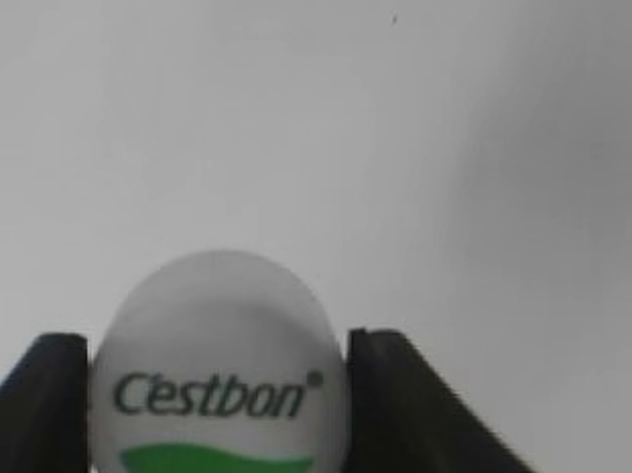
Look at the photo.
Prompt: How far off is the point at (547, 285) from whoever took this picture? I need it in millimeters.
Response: about 213mm

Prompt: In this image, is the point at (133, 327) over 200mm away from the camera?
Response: no

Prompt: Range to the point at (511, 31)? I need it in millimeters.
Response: about 202mm

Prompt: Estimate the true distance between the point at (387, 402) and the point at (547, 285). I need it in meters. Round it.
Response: about 0.12m

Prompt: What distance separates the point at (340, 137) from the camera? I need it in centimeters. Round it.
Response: about 20cm

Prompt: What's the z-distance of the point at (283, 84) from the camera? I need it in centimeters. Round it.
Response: about 20cm

